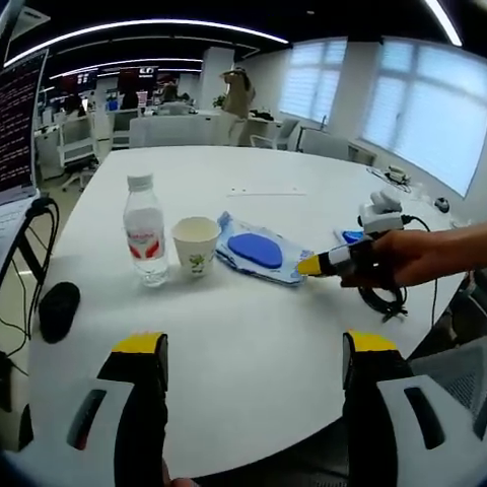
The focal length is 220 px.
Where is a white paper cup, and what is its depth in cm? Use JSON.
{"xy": [196, 246], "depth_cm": 28.8}
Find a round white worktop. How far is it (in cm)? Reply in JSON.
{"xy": [250, 325], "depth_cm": 28.6}
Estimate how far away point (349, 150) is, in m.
2.158
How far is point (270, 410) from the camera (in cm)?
19.1
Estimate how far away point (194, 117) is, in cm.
102.0
